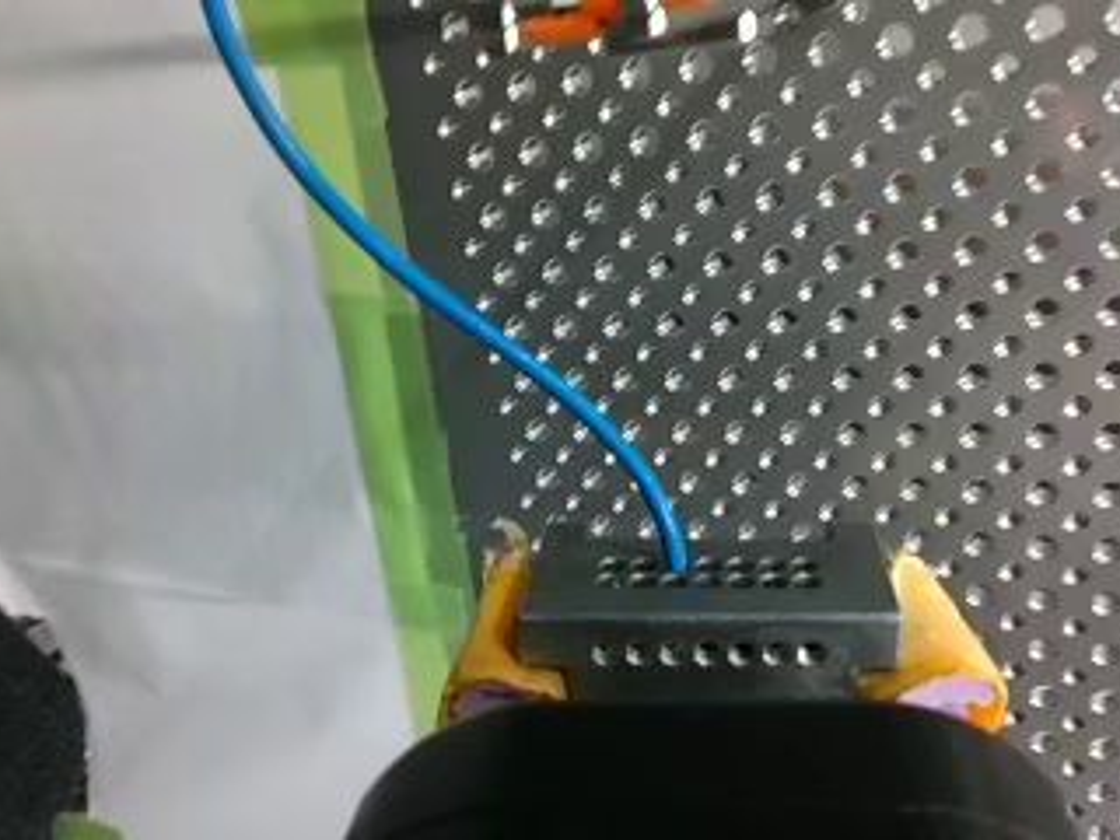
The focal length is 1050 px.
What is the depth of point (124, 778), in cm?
61.8
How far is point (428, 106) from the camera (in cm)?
35.5
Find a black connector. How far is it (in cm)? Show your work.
Pixel: (715, 631)
Opposite edges: (523, 610), (897, 610)
Span in pixels = 897 - 523 = 374 px
Actual span ≈ 4.0 cm
Distance from the camera = focal length × actual span / span in pixels = 1050 × 4.0 / 374 = 11.2 cm
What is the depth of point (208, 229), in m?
0.414
